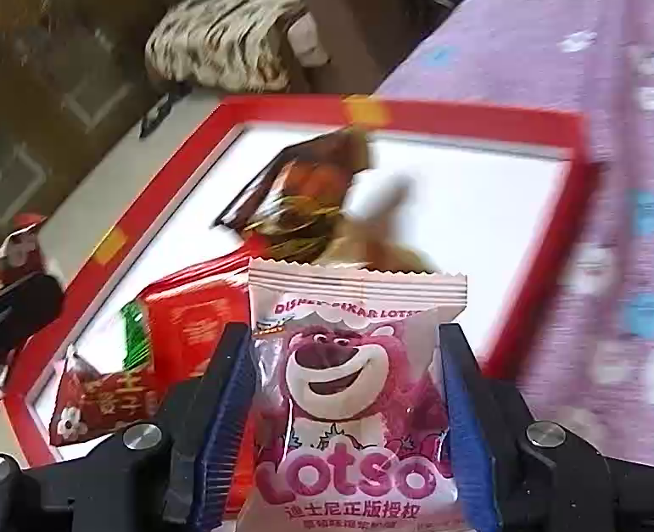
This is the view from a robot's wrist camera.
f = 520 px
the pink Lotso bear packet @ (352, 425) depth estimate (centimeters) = 10.6
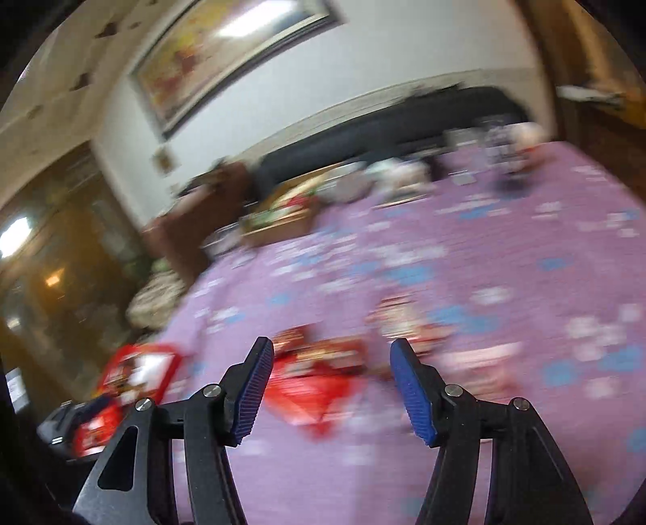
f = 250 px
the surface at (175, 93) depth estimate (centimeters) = 138.3
